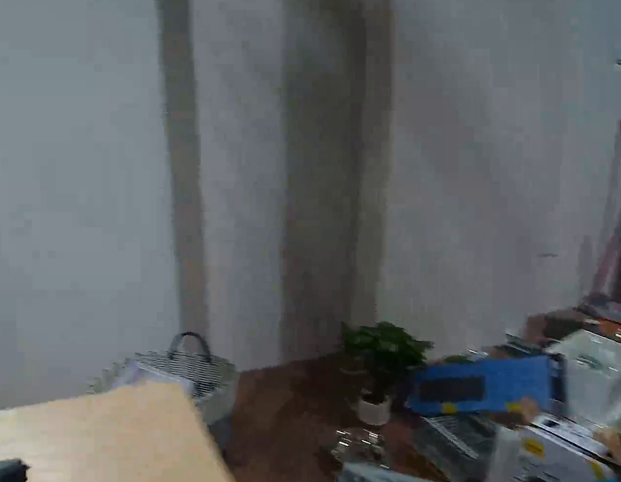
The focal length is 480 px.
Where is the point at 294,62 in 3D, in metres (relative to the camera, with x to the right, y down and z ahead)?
(-0.045, -0.631, 1.778)

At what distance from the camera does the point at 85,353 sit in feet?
4.696

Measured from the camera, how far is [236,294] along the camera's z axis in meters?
1.855

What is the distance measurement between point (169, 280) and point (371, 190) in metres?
0.845

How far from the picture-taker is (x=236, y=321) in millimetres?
1875

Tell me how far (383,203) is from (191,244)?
2.343ft

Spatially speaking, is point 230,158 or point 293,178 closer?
point 230,158

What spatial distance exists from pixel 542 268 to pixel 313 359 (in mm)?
1375

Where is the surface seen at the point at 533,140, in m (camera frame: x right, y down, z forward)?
(0.924, -0.422, 2.143)

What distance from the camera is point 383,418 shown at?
1604 mm

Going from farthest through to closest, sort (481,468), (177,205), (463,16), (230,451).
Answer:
(463,16), (177,205), (230,451), (481,468)

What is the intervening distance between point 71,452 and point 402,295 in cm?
174.9

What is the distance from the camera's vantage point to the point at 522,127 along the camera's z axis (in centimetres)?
209.3

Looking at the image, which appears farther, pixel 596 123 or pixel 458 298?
pixel 596 123

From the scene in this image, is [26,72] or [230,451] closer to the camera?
[26,72]

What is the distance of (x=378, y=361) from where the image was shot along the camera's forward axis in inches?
64.93

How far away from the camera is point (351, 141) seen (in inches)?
76.77

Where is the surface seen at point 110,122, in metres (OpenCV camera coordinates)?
(-0.560, -0.362, 1.335)

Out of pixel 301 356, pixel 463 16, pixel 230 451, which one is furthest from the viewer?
pixel 301 356

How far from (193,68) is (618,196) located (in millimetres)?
2464

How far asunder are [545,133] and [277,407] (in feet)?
5.214

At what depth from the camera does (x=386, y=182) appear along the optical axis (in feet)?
5.992

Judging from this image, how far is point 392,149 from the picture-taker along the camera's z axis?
1.803 m
